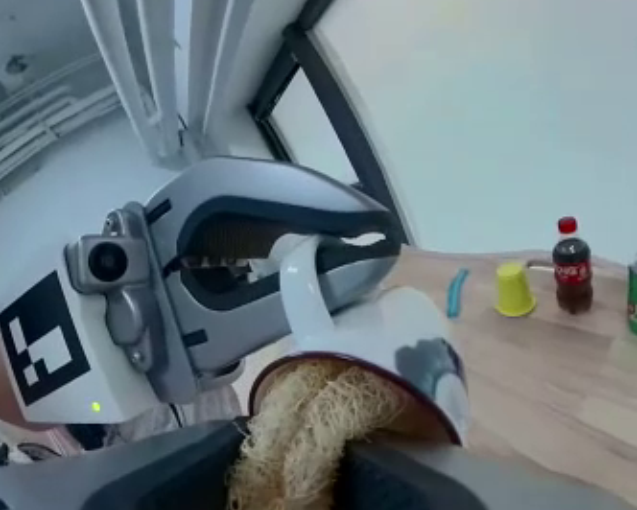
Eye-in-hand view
How do the spot at pixel column 71, row 160 and the straw-coloured scrubber at column 294, row 443 compare, which is closer to the camera?
=> The straw-coloured scrubber at column 294, row 443 is closer.
How do the spot at pixel column 457, row 85 and the spot at pixel column 177, row 185 compare, which is closer to the camera?
=> The spot at pixel column 177, row 185 is closer.
How do the spot at pixel column 225, row 62 and the spot at pixel column 173, row 394 compare, which is closer to the camera?
=> The spot at pixel column 173, row 394 is closer.
